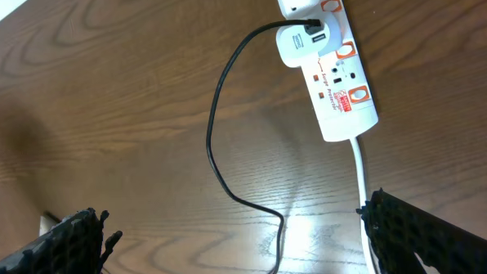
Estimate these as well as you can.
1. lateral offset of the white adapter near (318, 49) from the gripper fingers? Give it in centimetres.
Looks like 10.1 centimetres to the right.
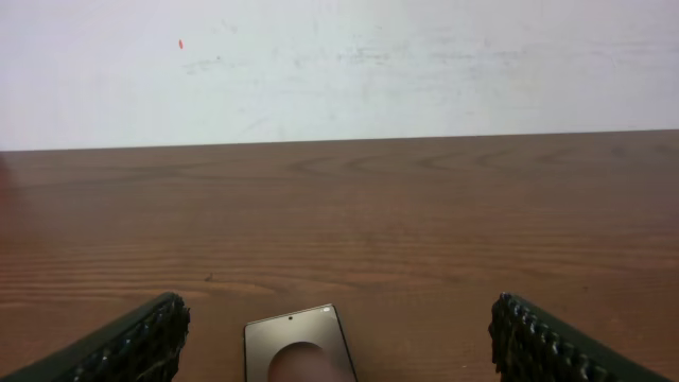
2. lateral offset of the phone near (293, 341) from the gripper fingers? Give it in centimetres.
Looks like 3.7 centimetres to the left.
